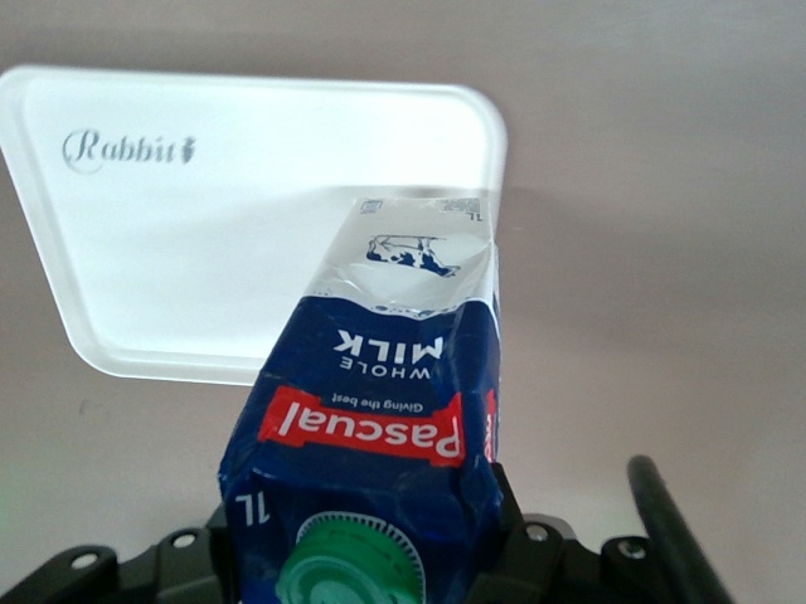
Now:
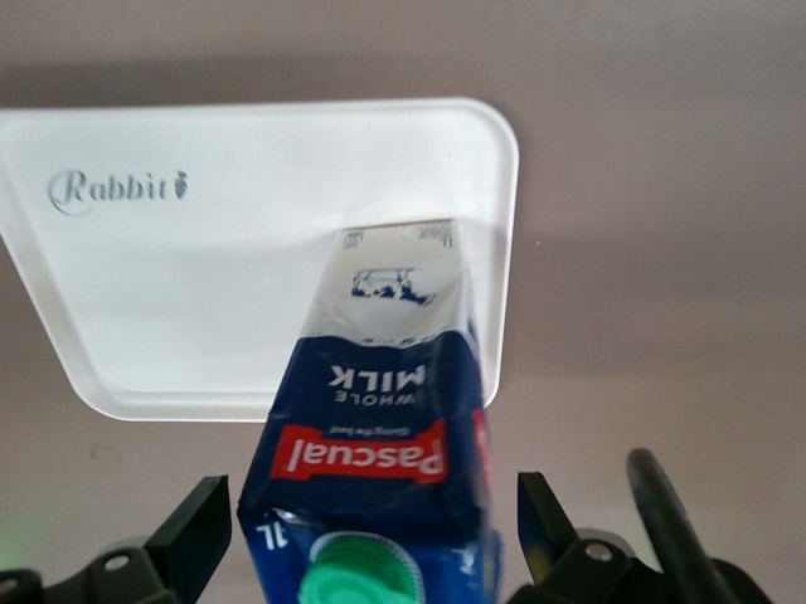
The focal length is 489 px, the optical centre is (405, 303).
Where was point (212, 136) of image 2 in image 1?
[221, 105]
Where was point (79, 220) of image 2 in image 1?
[89, 179]
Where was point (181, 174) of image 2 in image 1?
[190, 140]
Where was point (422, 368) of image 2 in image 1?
moved
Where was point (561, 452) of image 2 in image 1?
[533, 435]
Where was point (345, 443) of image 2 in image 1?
moved
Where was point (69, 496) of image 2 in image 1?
[57, 451]
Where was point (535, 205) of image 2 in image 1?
[520, 192]
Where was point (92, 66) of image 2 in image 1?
[114, 31]
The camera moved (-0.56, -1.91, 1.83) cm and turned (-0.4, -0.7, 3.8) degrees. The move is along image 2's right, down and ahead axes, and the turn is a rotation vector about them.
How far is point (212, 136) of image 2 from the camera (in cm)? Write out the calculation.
In image 1: (221, 105)
Lens distortion: small
With the camera's turn undone = (221, 105) rotated by (0.4, 0.7, -3.8) degrees = (215, 114)
Parallax in y = 114 - 136 = -22 px
Pixels from centre = 114 - 303 = -189 px
Depth = (focal length · move down - pixels from centre · move ahead) / parallax = (489 · (-1.91) - (-189) · 1.83) / (-22) = (-933.99 - (-345.87)) / (-22) = -588.12 / (-22) = 26.7 cm
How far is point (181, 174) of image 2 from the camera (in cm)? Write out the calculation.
In image 1: (190, 140)
Lens distortion: small
With the camera's turn undone = (190, 140) rotated by (0.4, 0.7, -3.8) degrees = (186, 151)
Parallax in y = 151 - 174 = -23 px
Pixels from centre = 151 - 303 = -152 px
Depth = (focal length · move down - pixels from centre · move ahead) / parallax = (489 · (-1.91) - (-152) · 1.83) / (-23) = (-933.99 - (-278.16)) / (-23) = -655.83 / (-23) = 28.5 cm
